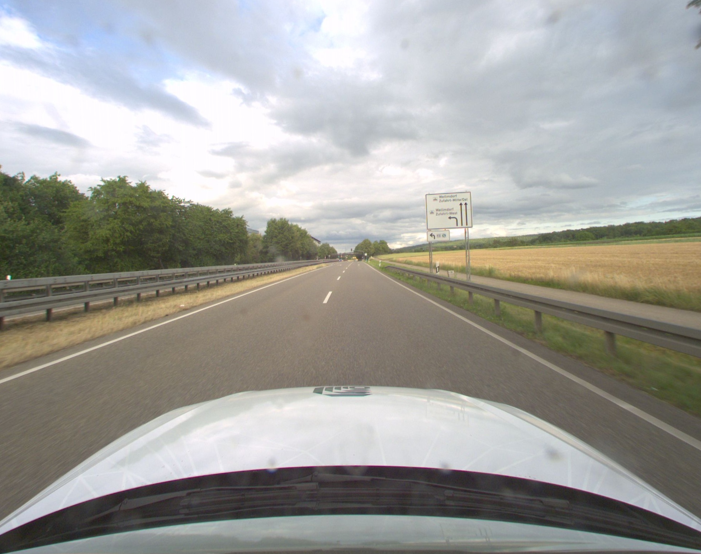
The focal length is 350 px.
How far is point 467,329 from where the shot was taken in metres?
7.13

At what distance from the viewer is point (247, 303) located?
37.9 ft

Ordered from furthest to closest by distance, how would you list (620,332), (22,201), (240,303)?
1. (22,201)
2. (240,303)
3. (620,332)

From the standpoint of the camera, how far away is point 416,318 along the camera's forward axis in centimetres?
855

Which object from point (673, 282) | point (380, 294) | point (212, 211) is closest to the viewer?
point (380, 294)

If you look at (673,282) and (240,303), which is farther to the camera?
(673,282)

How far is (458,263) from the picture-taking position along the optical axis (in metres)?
47.3

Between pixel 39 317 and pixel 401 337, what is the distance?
10166 mm

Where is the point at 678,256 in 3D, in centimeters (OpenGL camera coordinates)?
(2727, 180, -3010)

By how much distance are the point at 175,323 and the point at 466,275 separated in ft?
105

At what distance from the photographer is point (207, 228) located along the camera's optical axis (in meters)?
49.7

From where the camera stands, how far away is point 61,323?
29.5ft

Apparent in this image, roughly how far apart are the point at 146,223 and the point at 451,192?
27156 millimetres

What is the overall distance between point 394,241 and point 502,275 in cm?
1465

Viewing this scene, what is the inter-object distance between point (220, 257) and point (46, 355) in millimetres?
49228

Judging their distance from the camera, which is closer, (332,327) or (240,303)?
(332,327)

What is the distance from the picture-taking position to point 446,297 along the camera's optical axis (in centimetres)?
1250

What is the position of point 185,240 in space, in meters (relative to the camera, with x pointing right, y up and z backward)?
(-20.24, 4.39, -41.59)

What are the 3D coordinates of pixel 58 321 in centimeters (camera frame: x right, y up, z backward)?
(-778, -117, -903)

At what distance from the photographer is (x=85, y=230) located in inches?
1184

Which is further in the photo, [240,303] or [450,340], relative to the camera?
[240,303]

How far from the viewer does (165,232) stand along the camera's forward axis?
3323cm

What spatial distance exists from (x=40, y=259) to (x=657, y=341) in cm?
3115
